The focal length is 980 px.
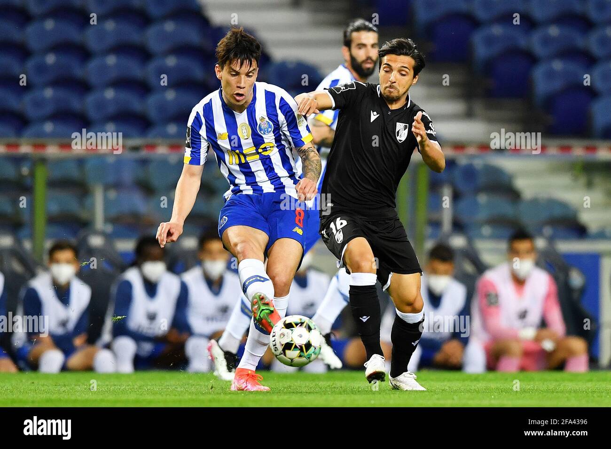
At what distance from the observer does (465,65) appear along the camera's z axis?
12.1 meters

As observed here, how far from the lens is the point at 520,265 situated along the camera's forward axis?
8.61 m

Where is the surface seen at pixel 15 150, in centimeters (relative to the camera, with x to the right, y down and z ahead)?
(-250, -64, 848)

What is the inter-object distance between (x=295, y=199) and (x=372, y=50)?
174 centimetres

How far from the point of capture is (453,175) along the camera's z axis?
8.66m

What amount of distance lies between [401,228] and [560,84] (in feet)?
20.7

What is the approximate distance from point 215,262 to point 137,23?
15.8 feet

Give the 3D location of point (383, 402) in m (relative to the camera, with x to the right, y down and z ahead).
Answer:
(0.39, 0.88, 4.90)

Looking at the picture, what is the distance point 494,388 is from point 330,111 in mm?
2267

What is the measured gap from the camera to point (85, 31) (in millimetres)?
11883

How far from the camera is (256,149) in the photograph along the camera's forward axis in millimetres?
5828

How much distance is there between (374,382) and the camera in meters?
5.77

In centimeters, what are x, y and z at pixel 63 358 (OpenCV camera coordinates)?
(-201, 111, 816)

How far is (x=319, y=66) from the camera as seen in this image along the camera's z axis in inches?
467

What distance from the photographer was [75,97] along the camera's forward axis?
11.2 meters

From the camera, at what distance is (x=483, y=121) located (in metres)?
11.7

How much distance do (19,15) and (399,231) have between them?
789 centimetres

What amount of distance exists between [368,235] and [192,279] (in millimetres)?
2962

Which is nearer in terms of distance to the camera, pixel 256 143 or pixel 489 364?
pixel 256 143
